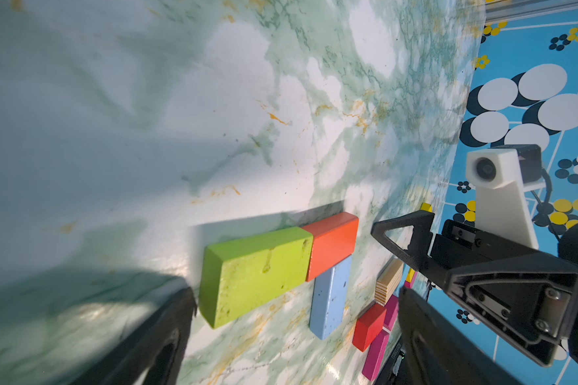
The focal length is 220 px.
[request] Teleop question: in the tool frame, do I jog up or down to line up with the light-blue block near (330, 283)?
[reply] down
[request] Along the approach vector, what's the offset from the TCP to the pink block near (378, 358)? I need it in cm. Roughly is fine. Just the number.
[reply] 11
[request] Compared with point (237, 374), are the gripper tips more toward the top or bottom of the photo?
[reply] Top.
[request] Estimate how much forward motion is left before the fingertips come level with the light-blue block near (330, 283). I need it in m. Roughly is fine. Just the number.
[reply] 0.05
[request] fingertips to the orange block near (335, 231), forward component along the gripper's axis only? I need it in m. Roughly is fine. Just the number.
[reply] 0.06
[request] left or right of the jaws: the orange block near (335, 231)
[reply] right
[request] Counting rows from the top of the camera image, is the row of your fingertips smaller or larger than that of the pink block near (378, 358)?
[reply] Smaller.
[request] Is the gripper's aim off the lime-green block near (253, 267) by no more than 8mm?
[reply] No.
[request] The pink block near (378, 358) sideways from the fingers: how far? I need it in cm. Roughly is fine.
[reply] right by 13
